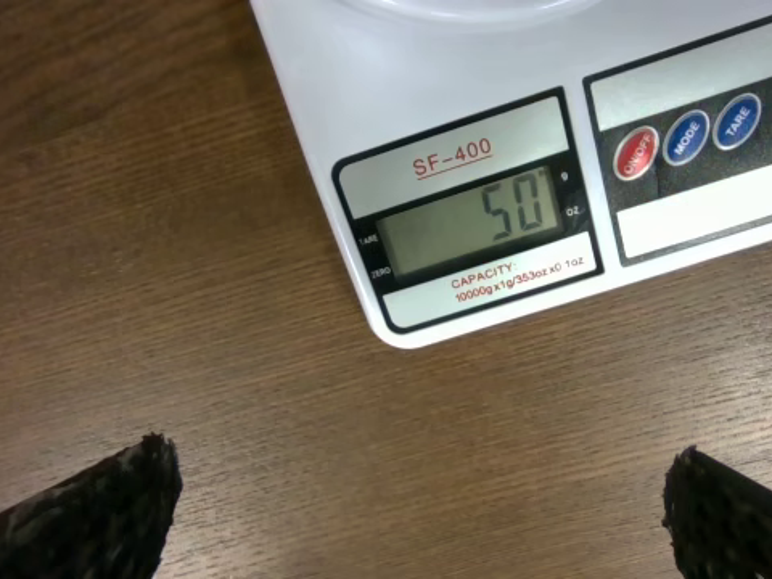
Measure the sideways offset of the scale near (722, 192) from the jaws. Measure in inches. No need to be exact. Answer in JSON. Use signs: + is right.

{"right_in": 3}

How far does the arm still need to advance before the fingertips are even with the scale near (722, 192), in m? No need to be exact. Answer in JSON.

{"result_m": 0.08}

